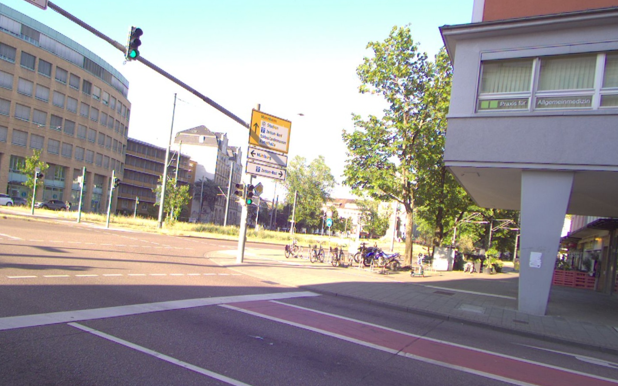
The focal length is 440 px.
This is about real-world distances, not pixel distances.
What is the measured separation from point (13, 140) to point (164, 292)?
63543 mm

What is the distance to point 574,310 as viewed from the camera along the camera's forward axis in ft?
50.5

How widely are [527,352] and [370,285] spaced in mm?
7008

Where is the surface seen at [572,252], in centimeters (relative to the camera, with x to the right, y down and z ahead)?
(2469, 552, 4354)

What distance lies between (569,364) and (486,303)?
6.73 meters

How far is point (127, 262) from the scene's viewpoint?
39.5 ft

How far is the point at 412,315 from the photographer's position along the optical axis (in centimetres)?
1095

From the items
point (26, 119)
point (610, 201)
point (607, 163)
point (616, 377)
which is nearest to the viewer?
point (616, 377)

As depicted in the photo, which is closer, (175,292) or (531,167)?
(175,292)

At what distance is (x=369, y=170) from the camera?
2731 cm

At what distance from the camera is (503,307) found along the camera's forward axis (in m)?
13.7

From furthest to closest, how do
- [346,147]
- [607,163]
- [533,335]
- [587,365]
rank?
[346,147]
[607,163]
[533,335]
[587,365]

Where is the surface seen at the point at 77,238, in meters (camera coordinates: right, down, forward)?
(-9.84, 1.82, 17.61)

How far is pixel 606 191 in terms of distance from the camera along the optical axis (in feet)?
51.7

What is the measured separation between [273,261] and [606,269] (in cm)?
2240

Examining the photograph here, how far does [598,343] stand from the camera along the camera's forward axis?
32.8ft

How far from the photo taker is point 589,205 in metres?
19.9

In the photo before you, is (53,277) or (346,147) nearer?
(53,277)

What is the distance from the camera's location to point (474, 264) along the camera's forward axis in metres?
35.5

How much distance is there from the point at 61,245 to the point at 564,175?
15718mm

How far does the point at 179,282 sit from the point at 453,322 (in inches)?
265

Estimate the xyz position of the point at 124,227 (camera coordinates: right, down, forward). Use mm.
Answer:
(-13090, 2361, 29743)

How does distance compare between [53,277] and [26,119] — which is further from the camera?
[26,119]
